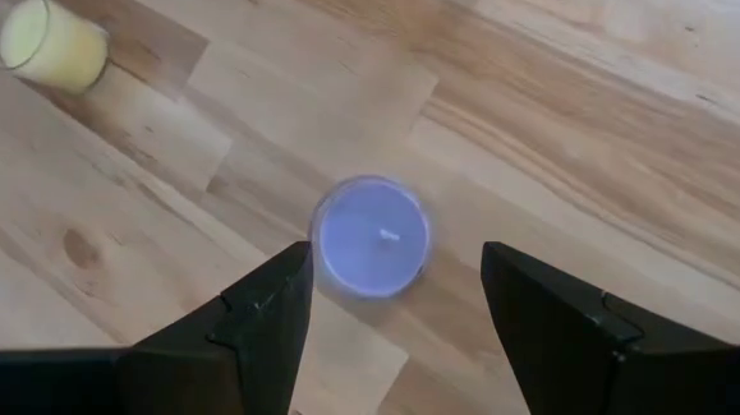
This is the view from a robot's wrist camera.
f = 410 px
**Question:** Is the fingertip distance to the yellow candle shorter than 120 millimeters?
**Answer:** nope

